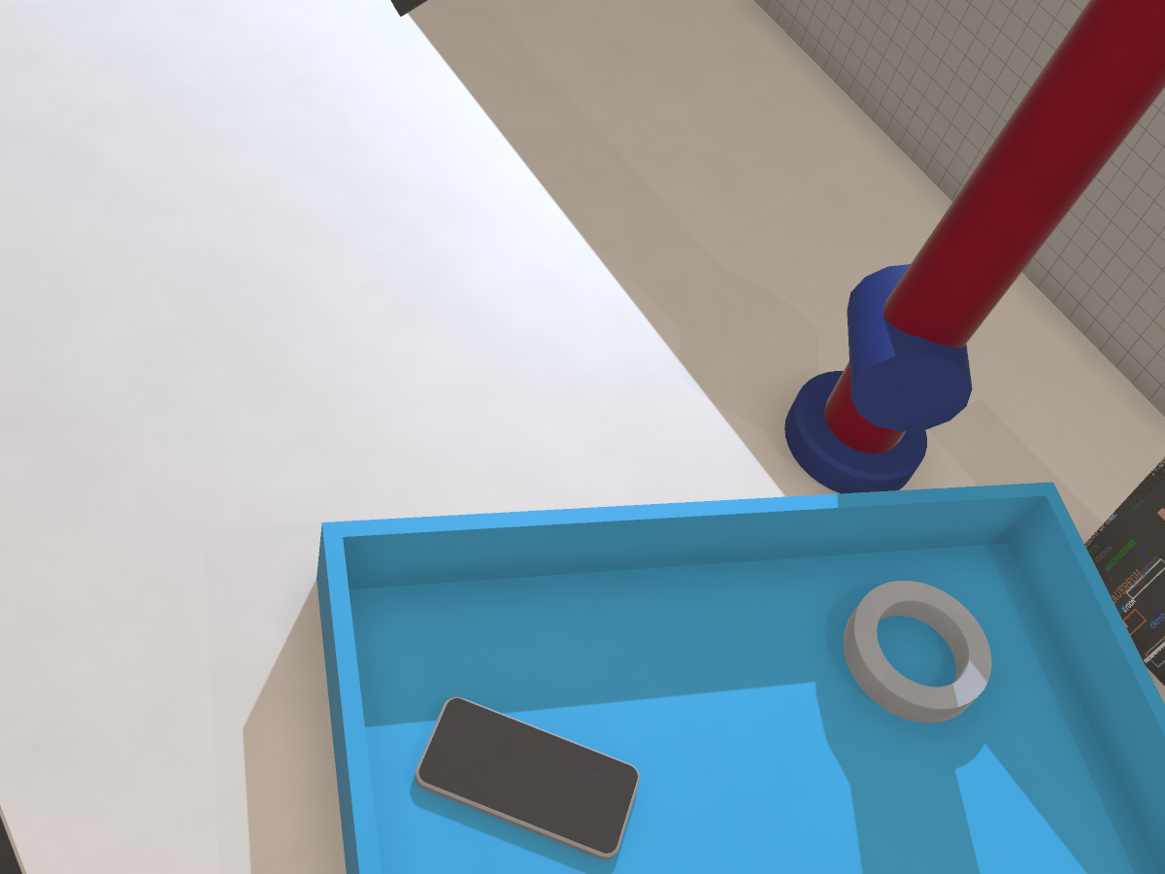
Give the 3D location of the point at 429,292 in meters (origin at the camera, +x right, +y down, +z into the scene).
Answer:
(-0.137, -0.130, 1.176)

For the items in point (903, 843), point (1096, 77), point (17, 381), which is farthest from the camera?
point (17, 381)

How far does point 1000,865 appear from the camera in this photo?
944mm

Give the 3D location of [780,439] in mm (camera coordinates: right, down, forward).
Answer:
(175, 2, 1156)

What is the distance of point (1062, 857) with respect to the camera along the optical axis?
0.958 meters

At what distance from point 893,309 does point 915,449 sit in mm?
163

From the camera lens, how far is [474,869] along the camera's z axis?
2.829 feet

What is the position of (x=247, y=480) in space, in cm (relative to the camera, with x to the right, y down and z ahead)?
(-26.0, 3.3, 101.4)

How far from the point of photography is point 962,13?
1331 millimetres

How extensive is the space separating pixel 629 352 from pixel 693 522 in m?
0.238

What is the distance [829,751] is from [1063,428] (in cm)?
45.1

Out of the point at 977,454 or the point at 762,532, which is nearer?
the point at 762,532

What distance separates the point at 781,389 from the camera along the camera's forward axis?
46.97 inches

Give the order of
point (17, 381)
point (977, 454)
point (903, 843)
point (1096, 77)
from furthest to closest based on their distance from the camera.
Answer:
point (977, 454) > point (17, 381) > point (903, 843) > point (1096, 77)

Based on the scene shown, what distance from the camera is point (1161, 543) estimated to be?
1028 mm

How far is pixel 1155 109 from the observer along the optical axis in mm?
1185

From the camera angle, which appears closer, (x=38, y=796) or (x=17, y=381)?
(x=38, y=796)

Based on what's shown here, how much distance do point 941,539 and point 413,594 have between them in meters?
0.447

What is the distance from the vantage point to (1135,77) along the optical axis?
81.5cm

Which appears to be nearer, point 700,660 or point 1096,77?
point 1096,77

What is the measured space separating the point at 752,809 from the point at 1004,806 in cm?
19.8

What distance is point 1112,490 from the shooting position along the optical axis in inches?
47.34

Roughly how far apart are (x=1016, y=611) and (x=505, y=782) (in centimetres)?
46.7
